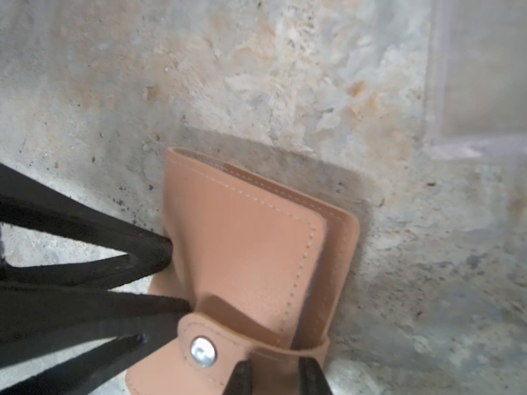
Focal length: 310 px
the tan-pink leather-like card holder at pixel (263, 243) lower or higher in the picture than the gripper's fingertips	Higher.
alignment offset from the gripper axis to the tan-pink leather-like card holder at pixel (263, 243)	Left: 0.5 cm, up: 2.8 cm.
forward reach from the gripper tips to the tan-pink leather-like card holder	2.4 cm.
